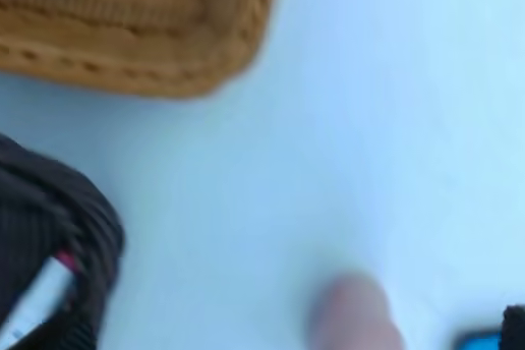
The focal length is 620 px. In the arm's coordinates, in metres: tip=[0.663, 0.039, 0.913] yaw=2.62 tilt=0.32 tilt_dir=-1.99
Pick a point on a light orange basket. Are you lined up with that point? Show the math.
Light orange basket: at (155, 13)
Going straight down, the gripper lands at: (292, 209)
Error right in the picture ≈ -0.064 m
Error up in the picture ≈ 0.096 m
Picture right, in the arm's axes = (cos(yaw), sin(yaw)) = (cos(2.62), sin(2.62)) = (-0.867, 0.498)
Picture up, in the arm's axes = (-sin(yaw), cos(yaw)) = (-0.498, -0.867)
Move = error right × picture right + error up × picture up = -0.064 × (-0.867, 0.498) + 0.096 × (-0.498, -0.867) = (0.008, -0.115) m
Goal = tip + move = (0.663, 0.039) + (0.008, -0.115) = (0.671, -0.076) m
Distance to move = √(0.008² + (-0.115)²) = 0.115 m
Lined up (within 0.02 m)? 0.115 ≥ 0.02, so no
